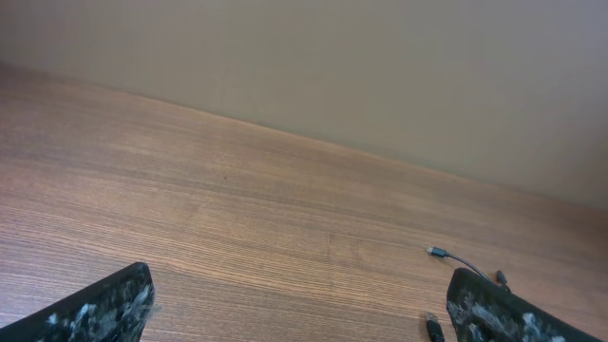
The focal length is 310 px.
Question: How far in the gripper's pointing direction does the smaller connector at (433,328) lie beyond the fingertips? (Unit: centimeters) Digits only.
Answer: 13.5

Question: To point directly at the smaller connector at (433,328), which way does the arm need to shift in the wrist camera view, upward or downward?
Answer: down

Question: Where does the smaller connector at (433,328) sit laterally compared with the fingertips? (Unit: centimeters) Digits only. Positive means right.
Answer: +12.9

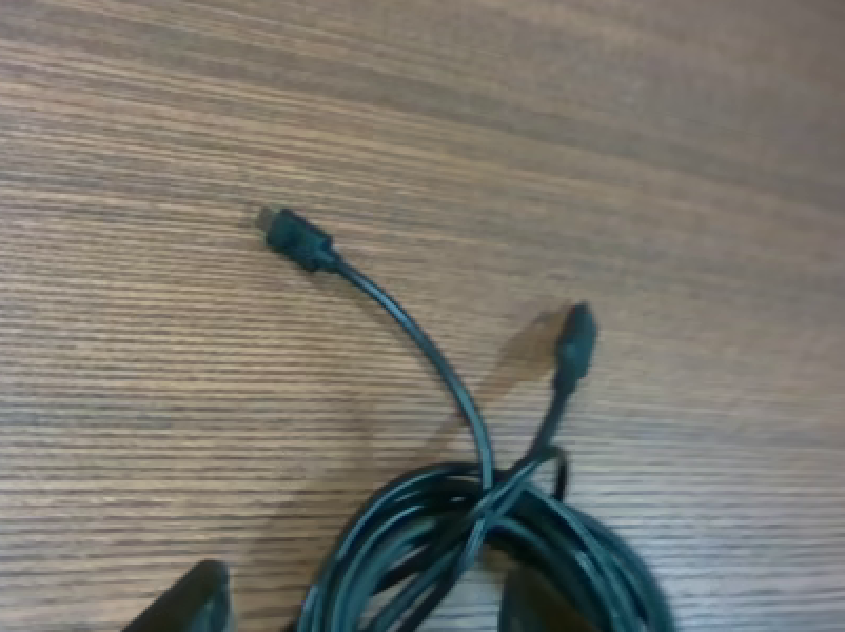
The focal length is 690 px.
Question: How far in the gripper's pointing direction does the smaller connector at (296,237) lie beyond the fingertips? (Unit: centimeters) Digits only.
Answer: 10.3

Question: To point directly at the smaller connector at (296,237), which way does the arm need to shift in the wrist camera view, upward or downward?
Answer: up

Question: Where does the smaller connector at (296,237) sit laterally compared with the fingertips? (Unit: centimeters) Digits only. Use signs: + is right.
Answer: -2.0

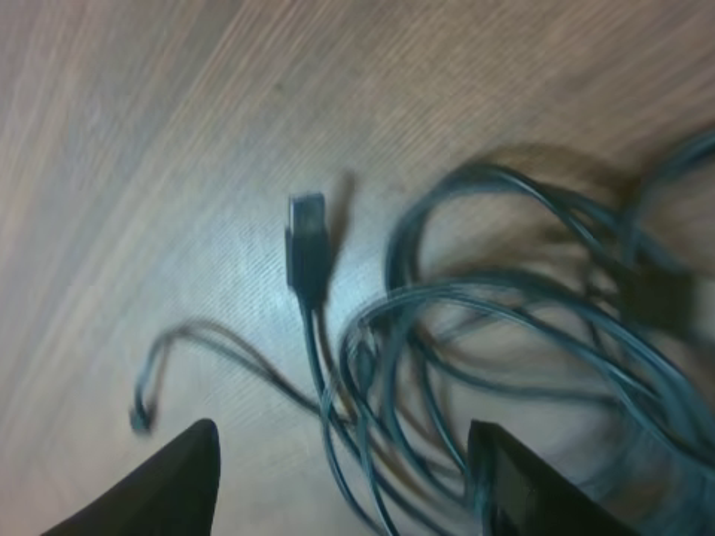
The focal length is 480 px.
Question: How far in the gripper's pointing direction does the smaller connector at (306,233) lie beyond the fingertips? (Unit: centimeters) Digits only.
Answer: 9.9

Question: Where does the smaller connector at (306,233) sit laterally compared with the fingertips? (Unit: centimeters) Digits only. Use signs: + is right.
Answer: -1.7

